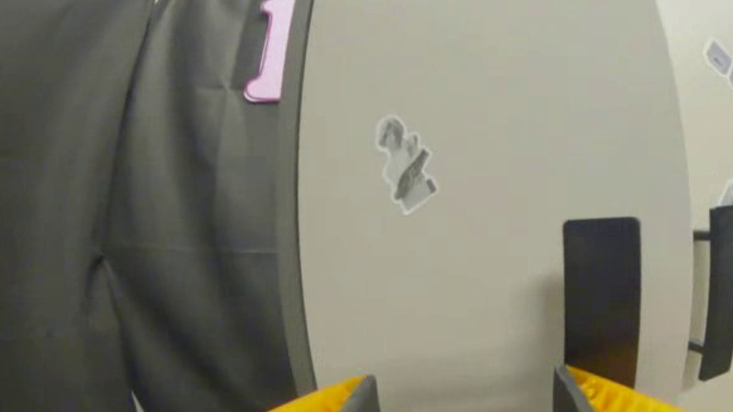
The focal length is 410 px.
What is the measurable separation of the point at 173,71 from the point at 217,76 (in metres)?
0.133

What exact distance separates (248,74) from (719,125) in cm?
92.9

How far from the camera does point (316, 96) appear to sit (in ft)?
0.991

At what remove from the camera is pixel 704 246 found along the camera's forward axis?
209mm

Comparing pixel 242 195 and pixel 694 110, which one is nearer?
pixel 694 110

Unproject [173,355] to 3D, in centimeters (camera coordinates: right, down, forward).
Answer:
(-45.2, 37.8, 77.6)

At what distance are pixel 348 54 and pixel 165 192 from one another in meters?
0.701

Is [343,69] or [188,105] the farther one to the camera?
[188,105]

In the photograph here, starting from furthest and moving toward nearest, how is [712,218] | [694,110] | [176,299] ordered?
[176,299] > [694,110] > [712,218]

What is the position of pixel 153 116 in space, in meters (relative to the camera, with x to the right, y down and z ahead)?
(-0.530, -0.221, 0.860)

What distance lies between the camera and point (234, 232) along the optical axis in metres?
0.823

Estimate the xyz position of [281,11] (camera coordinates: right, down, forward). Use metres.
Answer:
(-0.253, -0.560, 0.936)

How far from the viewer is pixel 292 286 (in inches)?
12.13

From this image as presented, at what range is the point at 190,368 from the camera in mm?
779

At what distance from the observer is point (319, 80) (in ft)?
0.991

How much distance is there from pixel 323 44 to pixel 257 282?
0.631m

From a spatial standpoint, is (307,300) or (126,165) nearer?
(307,300)

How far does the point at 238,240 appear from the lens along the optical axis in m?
0.820

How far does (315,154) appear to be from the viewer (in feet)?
0.979

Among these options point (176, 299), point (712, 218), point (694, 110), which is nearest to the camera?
point (712, 218)

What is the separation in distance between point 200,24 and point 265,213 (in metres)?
0.613

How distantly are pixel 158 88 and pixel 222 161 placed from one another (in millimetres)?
298

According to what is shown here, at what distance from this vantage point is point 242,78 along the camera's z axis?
896mm
